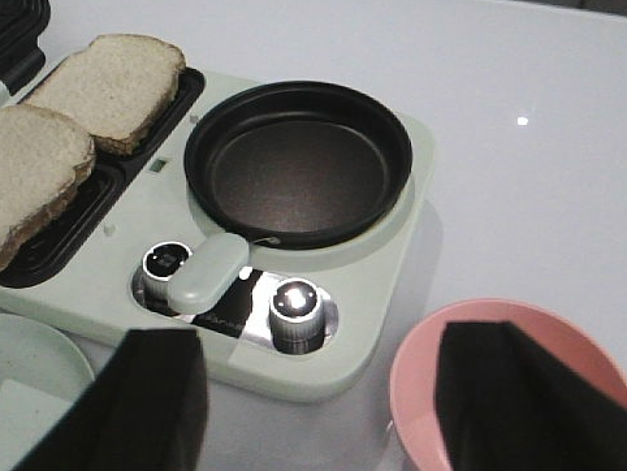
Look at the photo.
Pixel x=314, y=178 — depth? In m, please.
0.473
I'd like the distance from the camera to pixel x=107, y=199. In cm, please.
45.7
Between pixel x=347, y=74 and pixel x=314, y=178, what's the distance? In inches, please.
8.6
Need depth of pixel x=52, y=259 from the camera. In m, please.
0.420
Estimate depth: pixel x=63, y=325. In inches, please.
16.4
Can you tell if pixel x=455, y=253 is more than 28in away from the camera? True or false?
False
